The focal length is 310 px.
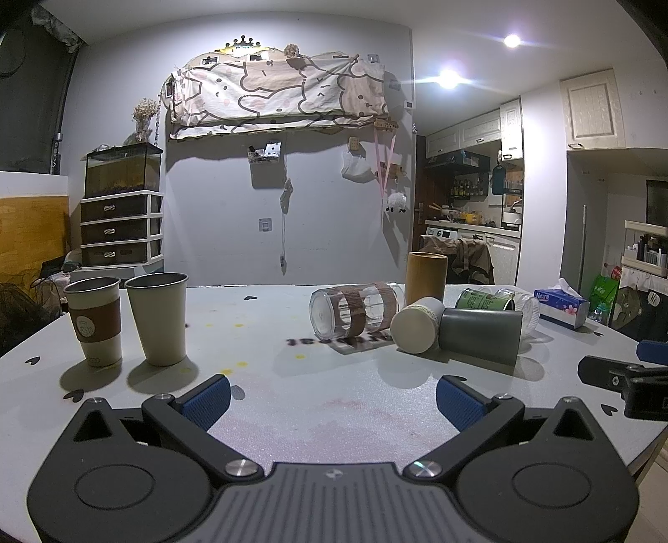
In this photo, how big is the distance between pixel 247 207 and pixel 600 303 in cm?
222.4

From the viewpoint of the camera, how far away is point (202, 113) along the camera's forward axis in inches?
42.71

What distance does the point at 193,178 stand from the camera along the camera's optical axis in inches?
47.38

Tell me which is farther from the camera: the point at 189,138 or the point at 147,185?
the point at 189,138

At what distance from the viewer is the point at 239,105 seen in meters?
1.109

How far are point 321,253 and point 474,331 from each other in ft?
3.530

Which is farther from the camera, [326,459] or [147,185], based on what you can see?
[147,185]

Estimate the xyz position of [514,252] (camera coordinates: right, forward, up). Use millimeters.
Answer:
(1376, 2065, 396)

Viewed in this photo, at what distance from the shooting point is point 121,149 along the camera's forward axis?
0.939 metres

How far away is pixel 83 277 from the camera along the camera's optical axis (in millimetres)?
936

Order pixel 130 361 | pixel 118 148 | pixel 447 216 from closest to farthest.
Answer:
pixel 130 361 → pixel 118 148 → pixel 447 216

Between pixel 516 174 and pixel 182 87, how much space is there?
2.688m

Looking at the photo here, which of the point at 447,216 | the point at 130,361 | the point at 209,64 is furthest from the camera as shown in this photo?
the point at 447,216

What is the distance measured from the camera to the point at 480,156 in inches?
109.98

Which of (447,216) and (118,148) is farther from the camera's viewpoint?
(447,216)

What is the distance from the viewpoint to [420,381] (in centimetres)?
35.5

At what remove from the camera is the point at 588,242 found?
1.574 m

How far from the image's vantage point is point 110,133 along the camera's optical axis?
1.039 m

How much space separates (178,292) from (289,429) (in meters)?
0.208

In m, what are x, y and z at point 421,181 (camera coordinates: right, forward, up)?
(1.086, 3.502, 1.514)

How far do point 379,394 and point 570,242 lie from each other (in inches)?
78.04

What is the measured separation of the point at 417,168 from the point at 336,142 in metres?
2.588

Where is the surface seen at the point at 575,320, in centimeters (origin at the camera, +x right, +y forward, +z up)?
(50.1, 50.3, -3.3)
